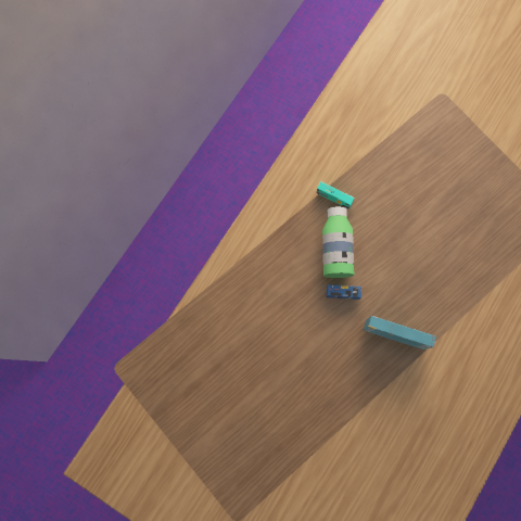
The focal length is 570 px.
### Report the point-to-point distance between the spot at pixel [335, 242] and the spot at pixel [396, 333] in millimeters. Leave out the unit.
162

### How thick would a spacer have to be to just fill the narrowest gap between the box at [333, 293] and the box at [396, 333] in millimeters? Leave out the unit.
33

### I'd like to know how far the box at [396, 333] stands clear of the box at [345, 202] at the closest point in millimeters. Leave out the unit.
179

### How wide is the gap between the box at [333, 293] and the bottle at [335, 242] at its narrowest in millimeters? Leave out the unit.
14

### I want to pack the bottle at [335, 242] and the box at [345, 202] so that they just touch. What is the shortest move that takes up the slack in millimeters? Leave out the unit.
9

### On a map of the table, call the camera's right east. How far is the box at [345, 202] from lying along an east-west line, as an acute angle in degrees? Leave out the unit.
28

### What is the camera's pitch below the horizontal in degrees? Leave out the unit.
78

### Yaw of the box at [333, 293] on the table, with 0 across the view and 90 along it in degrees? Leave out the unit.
4

